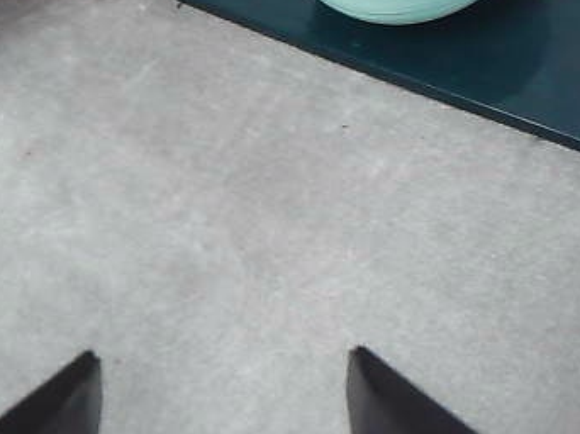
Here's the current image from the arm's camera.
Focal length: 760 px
Taking depth into account, point (506, 61) and point (513, 39) are 1 cm apart.
Taking depth into account, point (121, 400) and point (89, 146) are 13 cm apart.
Taking depth into account, point (0, 211) and point (507, 280) are 24 cm apart.
